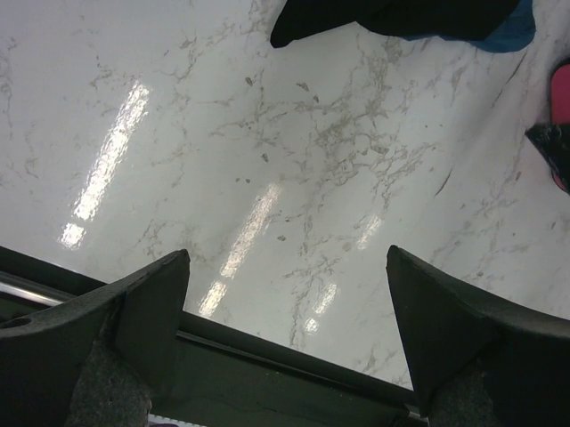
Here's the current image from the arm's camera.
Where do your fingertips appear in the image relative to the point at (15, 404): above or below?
Above
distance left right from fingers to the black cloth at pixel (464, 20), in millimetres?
Right 184 millimetres
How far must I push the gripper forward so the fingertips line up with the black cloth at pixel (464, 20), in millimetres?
305 millimetres
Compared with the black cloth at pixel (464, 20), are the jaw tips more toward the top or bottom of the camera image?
Bottom
